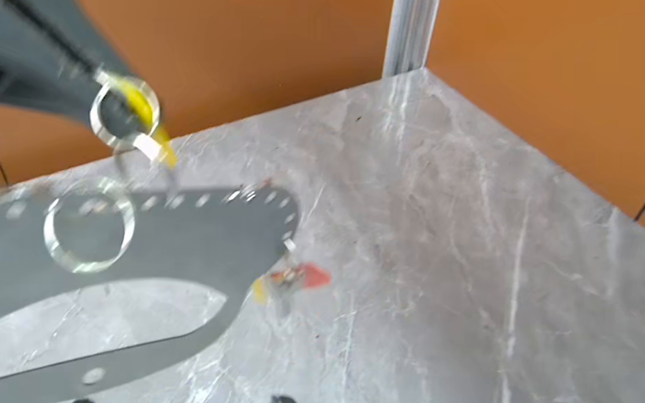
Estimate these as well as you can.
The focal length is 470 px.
From the camera, how far is the point at (383, 388)?
A. 317.4 centimetres
B. 43.2 centimetres
C. 84.0 centimetres
D. 163.3 centimetres
Answer:
B
From the camera, how far is the point at (521, 236)?
A. 32.1 centimetres
B. 173.8 centimetres
C. 56.3 centimetres
D. 98.9 centimetres
Answer:
C
From the camera, how far is the point at (527, 284)?
A. 24.5 centimetres
B. 112.2 centimetres
C. 11.4 centimetres
D. 52.4 centimetres
Answer:
D
